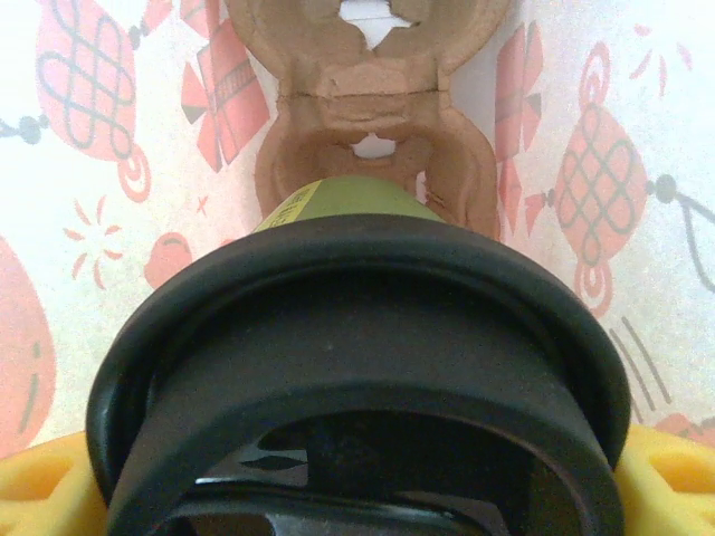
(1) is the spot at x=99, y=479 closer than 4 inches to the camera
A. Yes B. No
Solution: A.
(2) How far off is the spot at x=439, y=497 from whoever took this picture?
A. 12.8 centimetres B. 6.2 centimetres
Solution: B.
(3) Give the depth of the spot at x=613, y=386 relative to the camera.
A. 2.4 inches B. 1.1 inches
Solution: A.
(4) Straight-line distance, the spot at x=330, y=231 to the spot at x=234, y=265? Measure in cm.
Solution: 1.3 centimetres.
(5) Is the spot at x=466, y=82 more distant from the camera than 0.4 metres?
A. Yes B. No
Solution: B.
